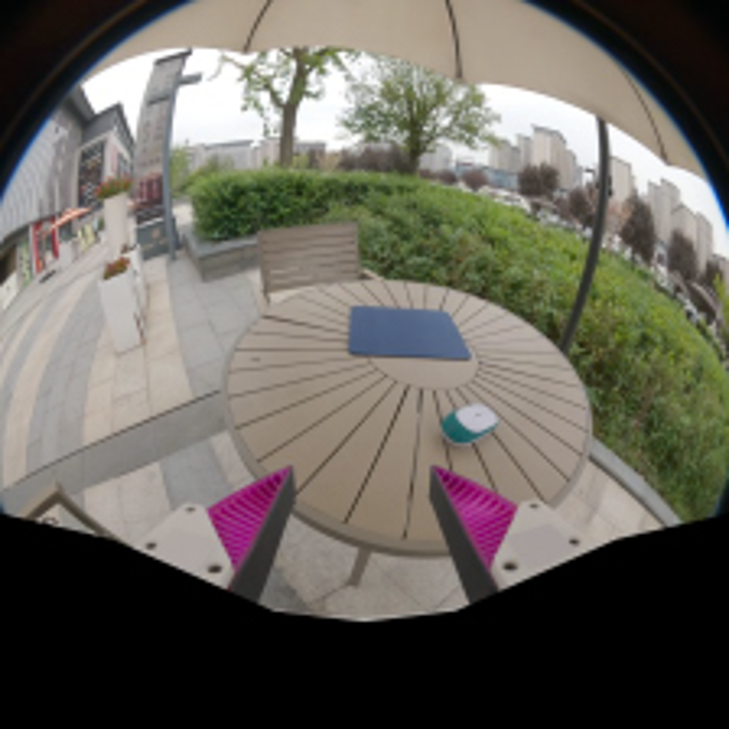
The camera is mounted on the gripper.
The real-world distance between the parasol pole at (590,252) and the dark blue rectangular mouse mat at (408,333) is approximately 0.80 m.
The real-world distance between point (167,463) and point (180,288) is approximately 2.33 m.
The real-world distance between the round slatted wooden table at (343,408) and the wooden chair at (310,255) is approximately 0.96 m.
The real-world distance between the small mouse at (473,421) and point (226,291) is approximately 2.75 m.
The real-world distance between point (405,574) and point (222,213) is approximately 3.62 m.
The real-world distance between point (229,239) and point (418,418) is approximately 3.43 m.
